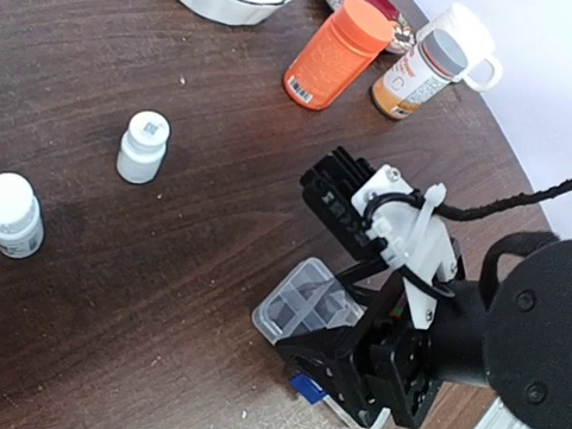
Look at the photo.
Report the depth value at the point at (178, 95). roughly 315 mm
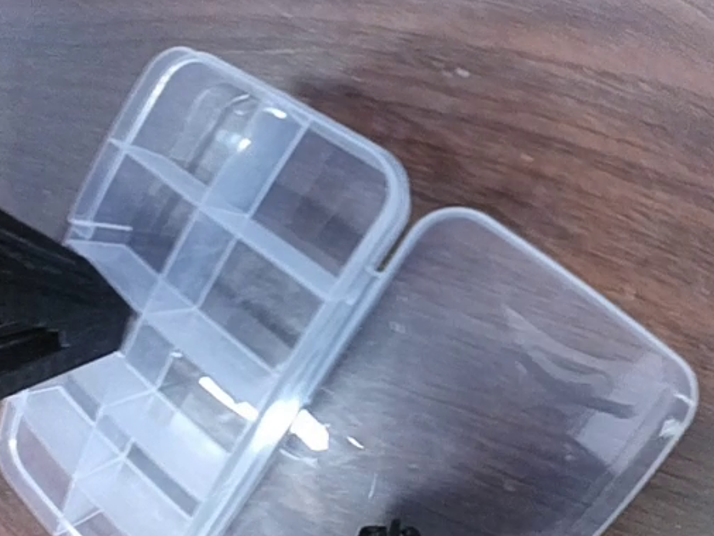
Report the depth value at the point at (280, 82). roughly 105 mm
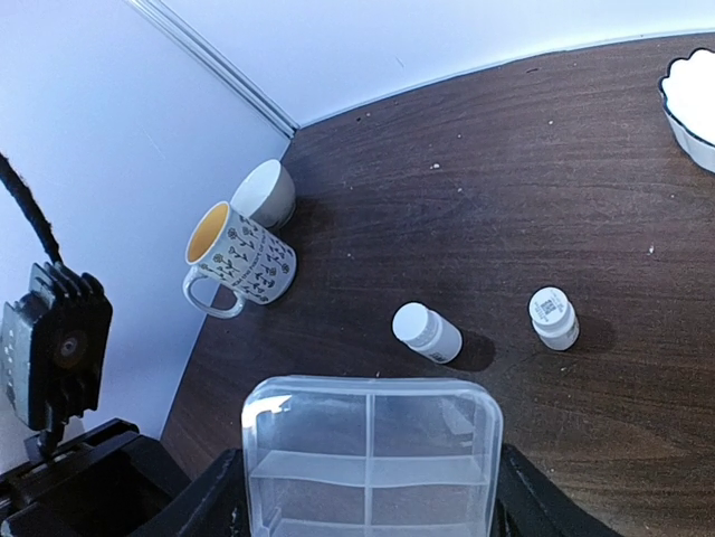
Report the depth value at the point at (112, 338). roughly 501 mm
